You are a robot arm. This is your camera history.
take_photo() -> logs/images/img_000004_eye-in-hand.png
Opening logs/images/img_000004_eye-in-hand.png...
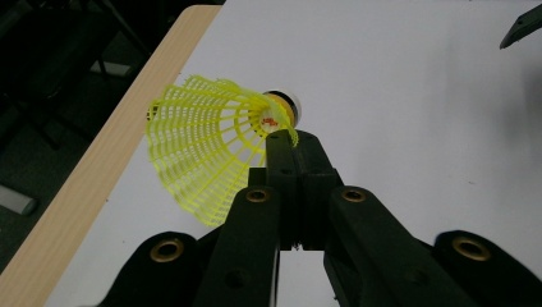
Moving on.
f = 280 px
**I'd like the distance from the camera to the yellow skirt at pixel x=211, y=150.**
About 0.162 meters.

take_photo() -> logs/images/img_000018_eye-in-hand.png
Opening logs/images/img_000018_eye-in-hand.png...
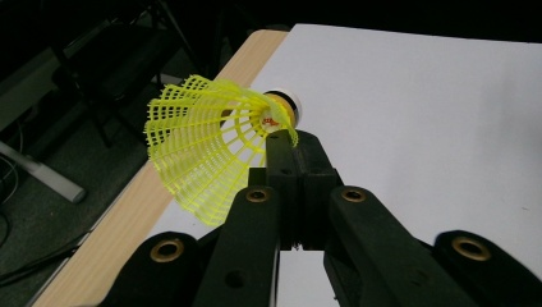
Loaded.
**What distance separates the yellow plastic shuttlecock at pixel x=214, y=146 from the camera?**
About 0.165 meters.

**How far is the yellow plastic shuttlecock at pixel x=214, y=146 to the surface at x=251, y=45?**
About 0.461 meters.

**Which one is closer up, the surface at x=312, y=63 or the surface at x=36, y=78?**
The surface at x=312, y=63.

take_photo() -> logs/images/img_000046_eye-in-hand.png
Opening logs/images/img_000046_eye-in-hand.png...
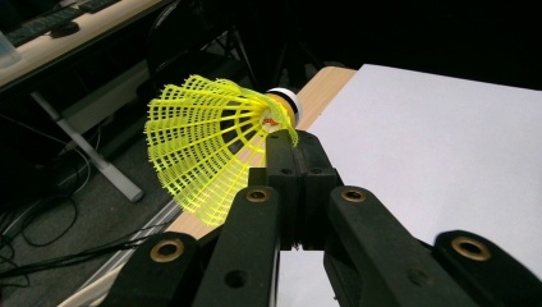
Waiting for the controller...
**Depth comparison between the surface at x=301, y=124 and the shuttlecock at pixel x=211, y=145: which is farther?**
The surface at x=301, y=124.

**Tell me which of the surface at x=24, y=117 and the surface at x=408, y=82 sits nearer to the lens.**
The surface at x=408, y=82.

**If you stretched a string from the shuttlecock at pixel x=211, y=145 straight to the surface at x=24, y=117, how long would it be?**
About 1.672 meters.

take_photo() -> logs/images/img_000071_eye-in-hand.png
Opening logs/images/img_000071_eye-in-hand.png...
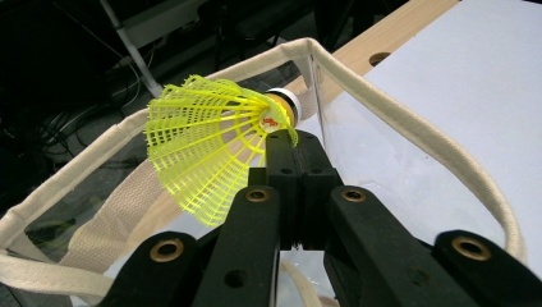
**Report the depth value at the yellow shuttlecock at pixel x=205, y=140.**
About 0.160 meters.

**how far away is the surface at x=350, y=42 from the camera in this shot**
About 0.524 meters.

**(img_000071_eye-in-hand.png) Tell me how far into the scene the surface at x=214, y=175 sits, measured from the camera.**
About 0.163 meters.

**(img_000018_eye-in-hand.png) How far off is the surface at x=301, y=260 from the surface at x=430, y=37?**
About 0.417 meters.

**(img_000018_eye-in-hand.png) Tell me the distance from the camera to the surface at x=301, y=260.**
About 0.295 meters.

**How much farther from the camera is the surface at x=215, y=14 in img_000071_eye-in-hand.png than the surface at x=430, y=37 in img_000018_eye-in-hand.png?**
0.630 meters.

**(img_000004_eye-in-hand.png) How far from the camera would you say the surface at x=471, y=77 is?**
About 0.326 meters.

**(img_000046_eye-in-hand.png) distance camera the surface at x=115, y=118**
About 1.901 meters.

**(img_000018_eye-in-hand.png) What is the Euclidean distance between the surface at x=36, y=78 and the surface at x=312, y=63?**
About 1.374 meters.

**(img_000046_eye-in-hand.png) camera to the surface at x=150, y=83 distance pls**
About 1.210 meters.

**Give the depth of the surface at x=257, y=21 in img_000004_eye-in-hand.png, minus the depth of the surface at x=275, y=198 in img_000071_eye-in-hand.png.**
0.363 meters.

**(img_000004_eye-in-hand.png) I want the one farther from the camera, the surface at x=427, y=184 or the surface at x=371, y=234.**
The surface at x=427, y=184.

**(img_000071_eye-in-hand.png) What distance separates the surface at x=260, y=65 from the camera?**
About 0.150 meters.

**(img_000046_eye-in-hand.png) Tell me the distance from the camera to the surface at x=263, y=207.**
About 0.071 meters.

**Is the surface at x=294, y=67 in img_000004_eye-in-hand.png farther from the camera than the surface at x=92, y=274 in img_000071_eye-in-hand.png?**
Yep.

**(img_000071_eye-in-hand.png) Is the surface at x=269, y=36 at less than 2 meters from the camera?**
Yep.

